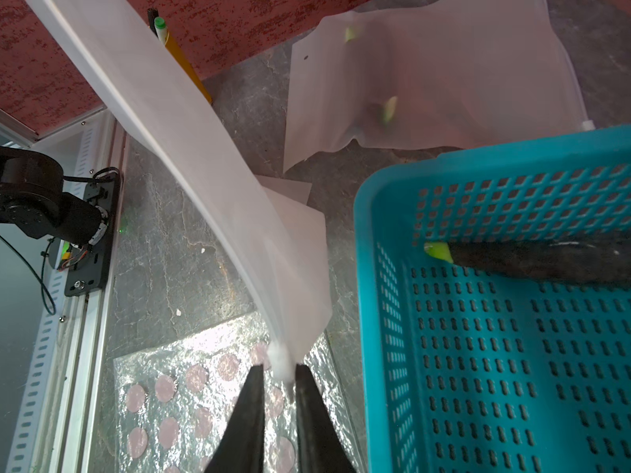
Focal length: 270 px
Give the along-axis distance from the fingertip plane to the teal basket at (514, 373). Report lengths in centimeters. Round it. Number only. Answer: 8
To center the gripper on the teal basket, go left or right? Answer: right
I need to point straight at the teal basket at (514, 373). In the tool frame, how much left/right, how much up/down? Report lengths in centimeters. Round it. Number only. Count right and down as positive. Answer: [19, 11]
